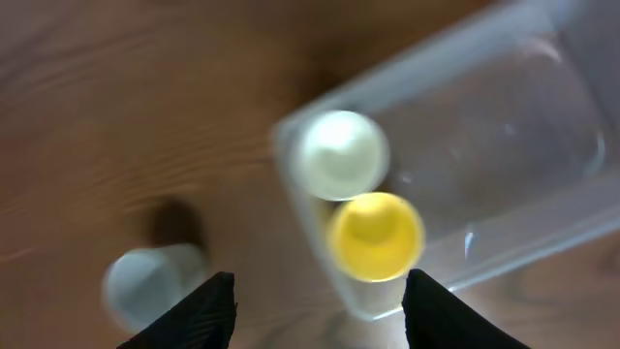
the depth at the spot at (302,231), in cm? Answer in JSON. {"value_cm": 37.3}
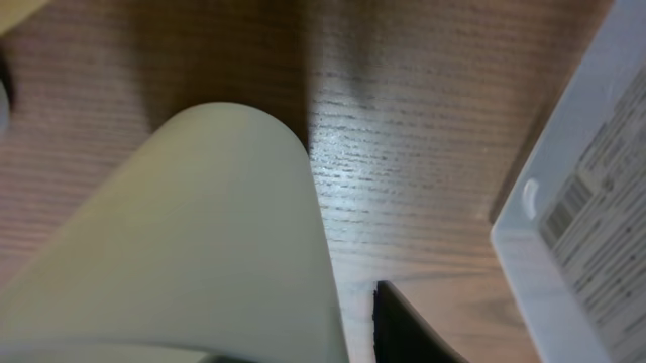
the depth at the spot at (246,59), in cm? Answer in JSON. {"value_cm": 10.1}
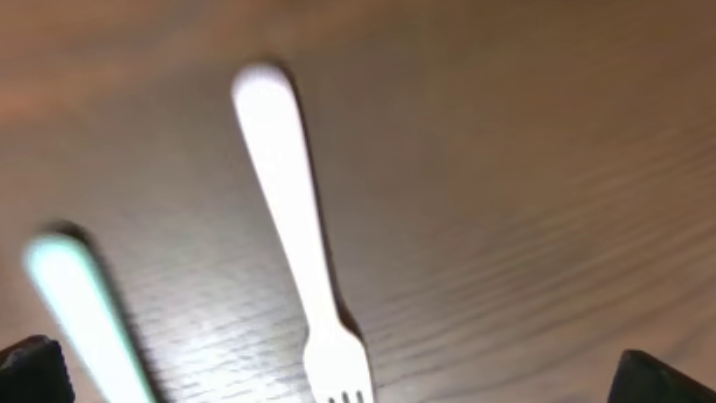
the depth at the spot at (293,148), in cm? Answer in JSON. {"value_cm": 21.5}
